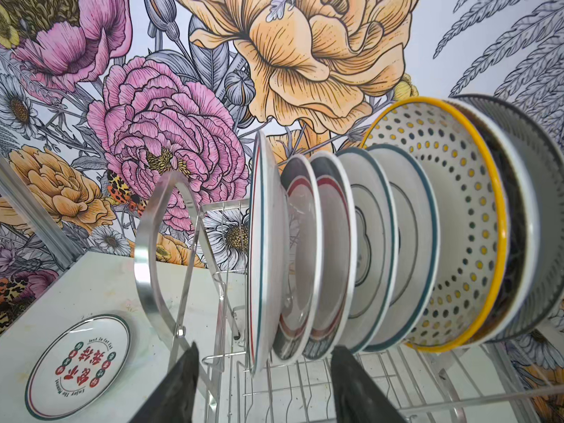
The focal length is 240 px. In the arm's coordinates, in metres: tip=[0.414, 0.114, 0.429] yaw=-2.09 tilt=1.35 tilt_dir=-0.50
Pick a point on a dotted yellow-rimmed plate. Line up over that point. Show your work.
Dotted yellow-rimmed plate: at (446, 226)
Where the gripper would land: below the picture
Error right in the picture ≈ 0.138 m
Error up in the picture ≈ 0.095 m
Picture right, in the arm's axes = (cos(yaw), sin(yaw)) = (cos(-2.09), sin(-2.09)) = (-0.496, -0.868)
Picture up, in the arm's axes = (-sin(yaw), cos(yaw)) = (0.868, -0.496)
Move = error right * picture right + error up * picture up = 0.138 * (-0.496, -0.868) + 0.095 * (0.868, -0.496) = (0.014, -0.167) m
Target = tip + move = (0.414, 0.114) + (0.014, -0.167) = (0.428, -0.053) m
Distance to move = sqrt(0.014^2 + (-0.167)^2) = 0.168 m
Lined up to begin with (within 0.02 m)? 0.168 >= 0.02, so no
